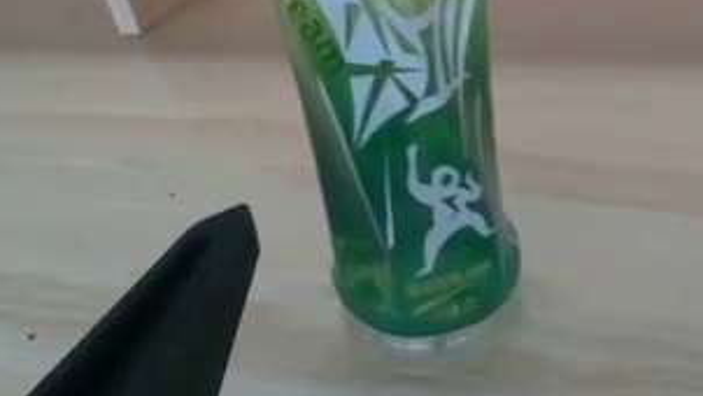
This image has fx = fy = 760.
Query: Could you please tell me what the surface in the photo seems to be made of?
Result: Light wood or wood-look material
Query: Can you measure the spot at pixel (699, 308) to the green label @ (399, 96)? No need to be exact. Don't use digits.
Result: Six inches.
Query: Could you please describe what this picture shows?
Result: A bottle with a green wrapper decorated with a white figure stands on a pale wood-grain surface, with a dark pointed gripper finger at the lower left.
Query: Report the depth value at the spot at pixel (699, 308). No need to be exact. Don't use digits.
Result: Eleven inches.
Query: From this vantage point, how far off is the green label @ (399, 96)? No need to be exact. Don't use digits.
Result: Eight inches.
